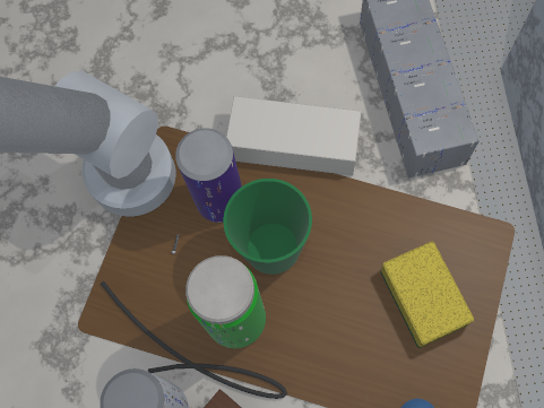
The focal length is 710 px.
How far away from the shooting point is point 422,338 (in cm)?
69.8

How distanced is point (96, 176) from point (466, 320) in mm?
412

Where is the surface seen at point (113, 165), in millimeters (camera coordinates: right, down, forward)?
(-142, -35, 653)

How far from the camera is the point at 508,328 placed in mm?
1463

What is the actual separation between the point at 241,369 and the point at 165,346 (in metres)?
0.08

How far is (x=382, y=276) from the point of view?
750 millimetres

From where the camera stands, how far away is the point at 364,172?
2.608ft

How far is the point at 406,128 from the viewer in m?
0.74

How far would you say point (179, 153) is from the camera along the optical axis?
0.67 metres

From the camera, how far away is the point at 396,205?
779 mm

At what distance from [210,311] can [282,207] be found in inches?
6.82

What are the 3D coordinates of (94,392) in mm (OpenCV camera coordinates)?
(-178, 191, 730)

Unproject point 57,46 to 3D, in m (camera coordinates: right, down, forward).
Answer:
(-0.253, -0.186, 0.865)

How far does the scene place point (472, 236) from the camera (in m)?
0.76

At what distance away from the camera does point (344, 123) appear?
76.7cm
